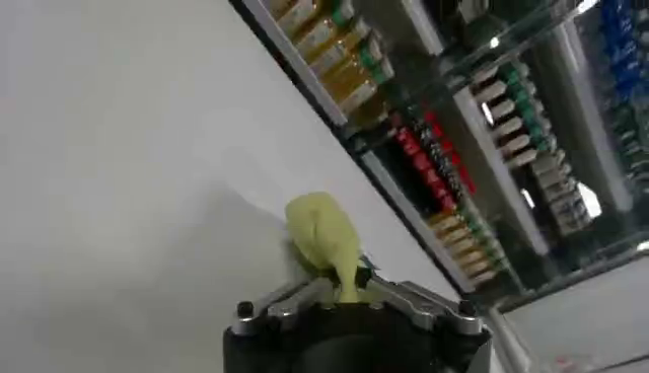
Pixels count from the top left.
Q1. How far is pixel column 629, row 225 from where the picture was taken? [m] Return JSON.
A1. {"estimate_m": 1.33}

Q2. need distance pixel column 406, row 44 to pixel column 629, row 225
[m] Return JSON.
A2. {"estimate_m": 1.15}

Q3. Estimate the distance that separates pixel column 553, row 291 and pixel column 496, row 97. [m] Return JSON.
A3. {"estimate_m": 1.99}

